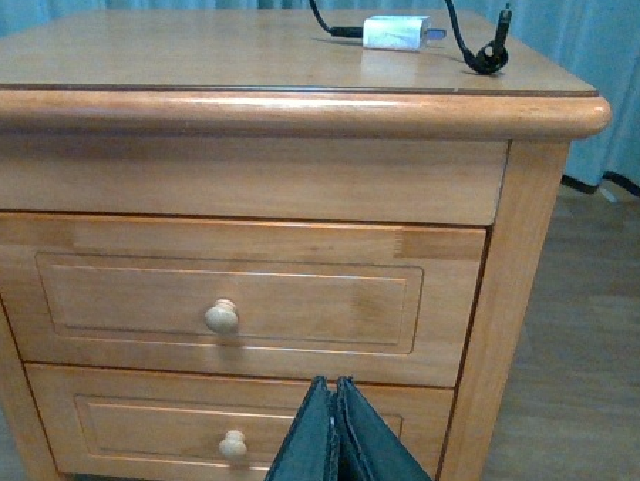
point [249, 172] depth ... 38 centimetres
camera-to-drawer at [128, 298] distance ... 44 centimetres
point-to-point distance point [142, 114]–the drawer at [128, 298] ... 16 centimetres
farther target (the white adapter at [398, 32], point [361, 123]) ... the white adapter at [398, 32]
